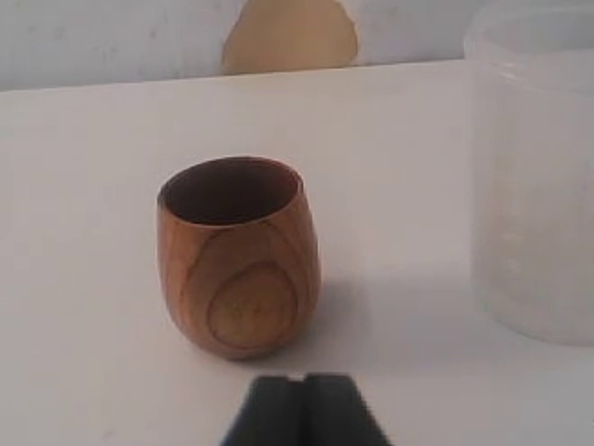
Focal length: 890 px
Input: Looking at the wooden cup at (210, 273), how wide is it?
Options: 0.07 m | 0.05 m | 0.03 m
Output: 0.07 m
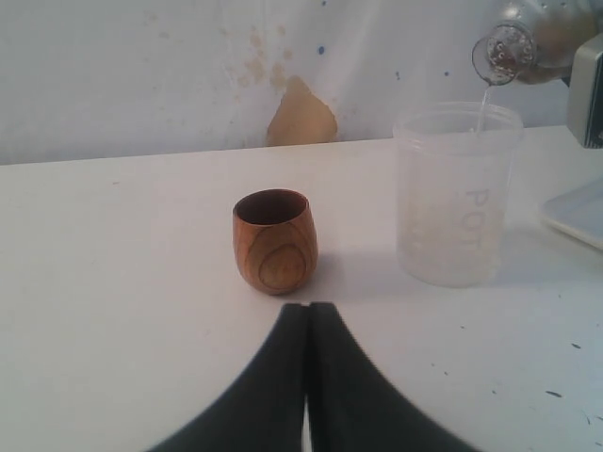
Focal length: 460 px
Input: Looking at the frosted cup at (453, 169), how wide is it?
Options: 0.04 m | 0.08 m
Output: 0.08 m
